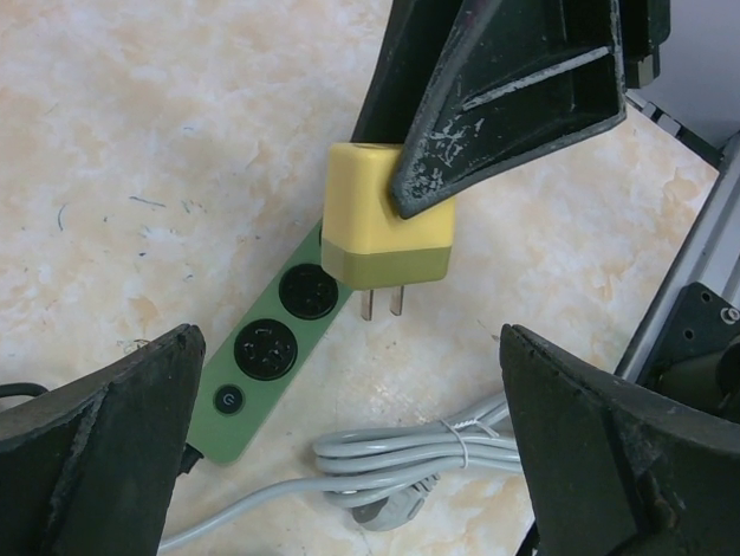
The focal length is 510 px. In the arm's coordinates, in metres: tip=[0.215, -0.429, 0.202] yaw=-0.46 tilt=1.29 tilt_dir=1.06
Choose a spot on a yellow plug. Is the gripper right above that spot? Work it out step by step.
Yellow plug: pixel (384, 251)
Where the gripper would land: (300, 424)
Error right in the image ≈ 0.011 m
Error up in the image ≈ 0.029 m
Image right, in the arm's axes = (cos(yaw), sin(yaw)) = (cos(-0.46), sin(-0.46)) = (0.896, -0.444)
Image up, in the arm's axes = (-sin(yaw), cos(yaw)) = (0.444, 0.896)
Move = error right × image right + error up × image up = 0.011 × (0.896, -0.444) + 0.029 × (0.444, 0.896) = (0.023, 0.021) m
Goal = tip + move = (0.215, -0.429) + (0.023, 0.021) = (0.238, -0.408) m
Distance to move = √(0.023² + 0.021²) = 0.031 m
Lined up (within 0.02 m)? 0.031 ≥ 0.02, so no
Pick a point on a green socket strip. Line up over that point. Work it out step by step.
Green socket strip: pixel (252, 367)
Where the gripper would land: (300, 424)
Error right in the image ≈ -0.031 m
Error up in the image ≈ 0.026 m
Image right, in the arm's axes = (cos(yaw), sin(yaw)) = (cos(-0.46), sin(-0.46)) = (0.896, -0.444)
Image up, in the arm's axes = (-sin(yaw), cos(yaw)) = (0.444, 0.896)
Move = error right × image right + error up × image up = -0.031 × (0.896, -0.444) + 0.026 × (0.444, 0.896) = (-0.016, 0.037) m
Goal = tip + move = (0.215, -0.429) + (-0.016, 0.037) = (0.199, -0.392) m
Distance to move = √((-0.016)² + 0.037²) = 0.040 m
Lined up before the move (within 0.02 m)? 0.040 ≥ 0.02, so no
